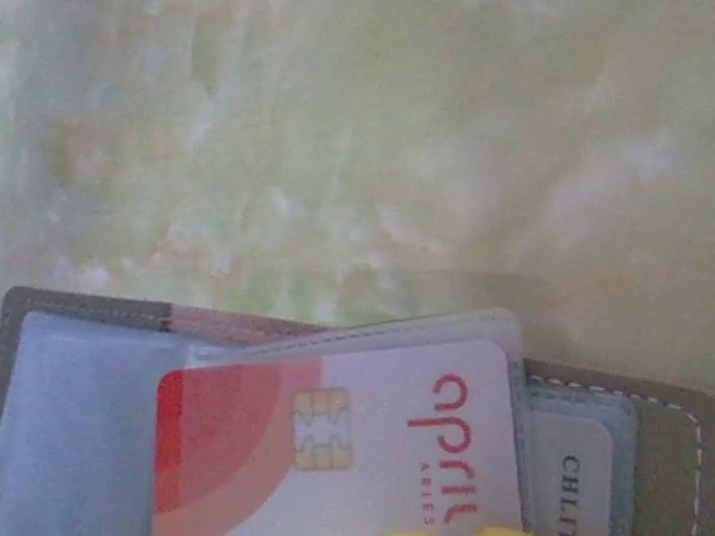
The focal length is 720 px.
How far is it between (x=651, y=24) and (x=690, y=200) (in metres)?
0.02

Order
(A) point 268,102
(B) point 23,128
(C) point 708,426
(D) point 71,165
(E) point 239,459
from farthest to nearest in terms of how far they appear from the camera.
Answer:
(B) point 23,128 > (D) point 71,165 > (A) point 268,102 > (E) point 239,459 > (C) point 708,426

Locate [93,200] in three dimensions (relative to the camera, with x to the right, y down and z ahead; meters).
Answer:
(-0.071, -0.018, 0.206)

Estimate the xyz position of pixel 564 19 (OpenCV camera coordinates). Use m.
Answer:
(0.029, -0.034, 0.097)

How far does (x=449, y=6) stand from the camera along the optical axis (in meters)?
0.11

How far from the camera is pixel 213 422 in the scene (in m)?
0.11

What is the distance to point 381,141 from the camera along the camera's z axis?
0.405ft

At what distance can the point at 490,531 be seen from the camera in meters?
0.09

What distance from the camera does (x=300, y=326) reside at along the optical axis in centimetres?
13.8

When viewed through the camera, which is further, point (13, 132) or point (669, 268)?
point (13, 132)

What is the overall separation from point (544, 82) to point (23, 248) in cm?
19.7

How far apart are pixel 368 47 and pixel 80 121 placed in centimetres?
11.8

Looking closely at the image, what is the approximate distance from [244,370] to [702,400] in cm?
6.3

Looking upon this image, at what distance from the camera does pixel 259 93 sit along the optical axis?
0.15 m

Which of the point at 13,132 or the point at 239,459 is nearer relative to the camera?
the point at 239,459

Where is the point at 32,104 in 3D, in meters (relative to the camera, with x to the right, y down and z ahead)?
(-0.101, -0.051, 0.240)

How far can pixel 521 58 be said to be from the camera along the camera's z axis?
0.336ft

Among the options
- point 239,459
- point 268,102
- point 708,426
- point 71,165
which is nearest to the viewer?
point 708,426

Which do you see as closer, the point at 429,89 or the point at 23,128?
the point at 429,89

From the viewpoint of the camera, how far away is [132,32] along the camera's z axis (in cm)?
19.1

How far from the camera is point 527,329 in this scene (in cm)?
10.0

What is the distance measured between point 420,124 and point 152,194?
8.8 cm
